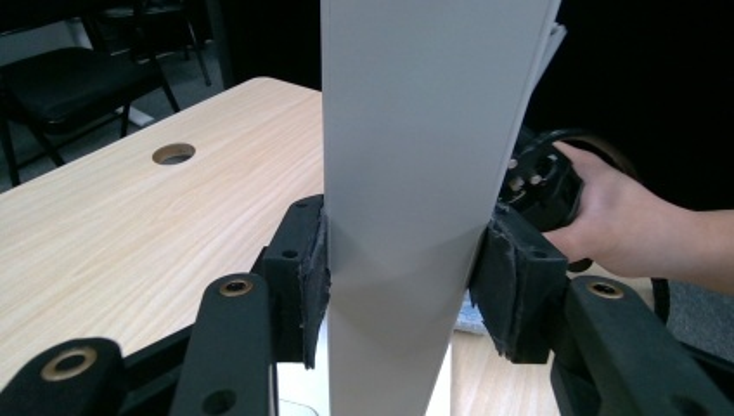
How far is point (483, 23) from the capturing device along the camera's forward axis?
66 millimetres

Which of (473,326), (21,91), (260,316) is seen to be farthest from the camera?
(21,91)

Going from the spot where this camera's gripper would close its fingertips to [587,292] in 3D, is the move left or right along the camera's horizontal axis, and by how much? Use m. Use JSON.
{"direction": "right", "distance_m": 0.030}

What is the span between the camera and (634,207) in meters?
0.231

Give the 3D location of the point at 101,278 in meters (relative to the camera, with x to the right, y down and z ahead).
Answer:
(-0.221, 0.058, 0.311)

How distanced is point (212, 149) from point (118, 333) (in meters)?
0.252

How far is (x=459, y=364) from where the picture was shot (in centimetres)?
26.8

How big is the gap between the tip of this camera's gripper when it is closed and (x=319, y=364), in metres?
0.173

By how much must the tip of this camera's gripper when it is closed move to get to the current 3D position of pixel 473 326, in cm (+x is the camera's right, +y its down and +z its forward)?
(7.1, 8.2, 17.1)

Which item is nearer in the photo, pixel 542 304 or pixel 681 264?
pixel 542 304

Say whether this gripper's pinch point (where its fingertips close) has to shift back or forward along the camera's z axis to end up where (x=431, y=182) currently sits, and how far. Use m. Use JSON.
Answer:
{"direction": "back", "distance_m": 0.030}

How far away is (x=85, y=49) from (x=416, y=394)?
5.093ft

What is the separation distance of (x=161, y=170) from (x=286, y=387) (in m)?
0.307

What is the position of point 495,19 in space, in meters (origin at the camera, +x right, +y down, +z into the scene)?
(0.023, -0.033, 0.065)

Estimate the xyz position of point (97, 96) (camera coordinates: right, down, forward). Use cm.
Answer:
(-72.4, -30.2, 100.3)

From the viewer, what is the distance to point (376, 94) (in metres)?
0.074

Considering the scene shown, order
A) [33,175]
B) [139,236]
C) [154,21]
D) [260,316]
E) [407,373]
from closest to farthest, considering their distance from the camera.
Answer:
[260,316], [407,373], [139,236], [33,175], [154,21]

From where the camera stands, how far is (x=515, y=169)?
0.220 meters

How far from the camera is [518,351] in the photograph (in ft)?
0.255

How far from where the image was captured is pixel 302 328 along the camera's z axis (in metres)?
0.077

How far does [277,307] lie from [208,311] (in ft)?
0.050

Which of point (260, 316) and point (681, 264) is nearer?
point (260, 316)

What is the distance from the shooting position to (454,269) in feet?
0.316

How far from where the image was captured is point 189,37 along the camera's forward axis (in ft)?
7.224

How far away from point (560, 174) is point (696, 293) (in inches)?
53.32

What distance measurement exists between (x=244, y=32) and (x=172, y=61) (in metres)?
1.082

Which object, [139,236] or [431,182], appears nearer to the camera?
[431,182]
